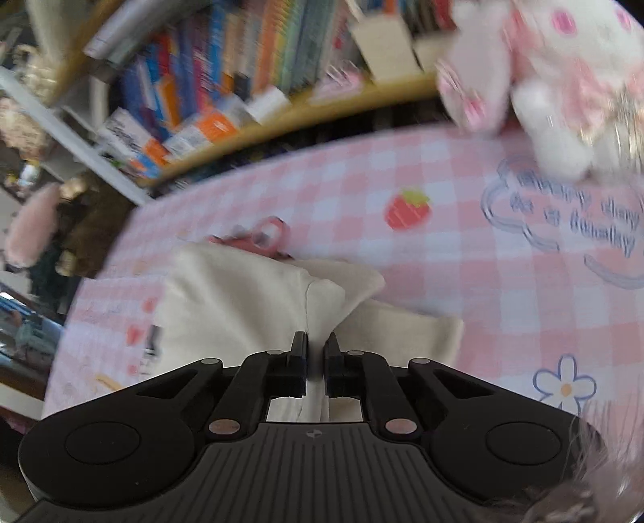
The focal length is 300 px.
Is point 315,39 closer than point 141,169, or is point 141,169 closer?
point 315,39

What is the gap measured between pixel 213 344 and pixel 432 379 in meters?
0.148

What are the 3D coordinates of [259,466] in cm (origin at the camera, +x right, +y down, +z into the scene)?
(-1.0, 3.7, 4.7)

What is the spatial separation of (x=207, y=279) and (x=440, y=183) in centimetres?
20.5

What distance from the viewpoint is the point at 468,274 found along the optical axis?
18.9 centimetres

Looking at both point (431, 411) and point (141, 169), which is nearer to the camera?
point (431, 411)

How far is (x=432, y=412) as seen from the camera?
0.210ft

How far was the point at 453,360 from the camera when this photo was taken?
0.533 feet

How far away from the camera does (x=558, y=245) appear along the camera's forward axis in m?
0.157

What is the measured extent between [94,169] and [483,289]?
0.681m

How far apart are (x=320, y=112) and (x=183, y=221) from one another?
29.3cm

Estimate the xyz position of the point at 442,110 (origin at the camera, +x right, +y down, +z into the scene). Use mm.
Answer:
(139, -166, 265)

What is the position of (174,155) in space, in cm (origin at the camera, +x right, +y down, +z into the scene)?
(-25.3, -20.7, 48.6)

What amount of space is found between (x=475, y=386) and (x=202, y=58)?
463 mm

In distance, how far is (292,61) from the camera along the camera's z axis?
319 millimetres

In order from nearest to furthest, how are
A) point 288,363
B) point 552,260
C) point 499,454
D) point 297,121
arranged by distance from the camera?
point 499,454
point 288,363
point 552,260
point 297,121

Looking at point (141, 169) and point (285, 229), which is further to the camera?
point (141, 169)

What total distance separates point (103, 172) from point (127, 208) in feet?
0.358

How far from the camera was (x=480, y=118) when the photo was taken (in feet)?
0.648

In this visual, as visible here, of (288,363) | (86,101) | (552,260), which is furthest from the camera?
(86,101)

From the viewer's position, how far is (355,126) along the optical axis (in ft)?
1.089

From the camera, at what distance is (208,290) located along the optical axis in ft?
0.629

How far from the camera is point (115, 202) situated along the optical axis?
0.569 meters
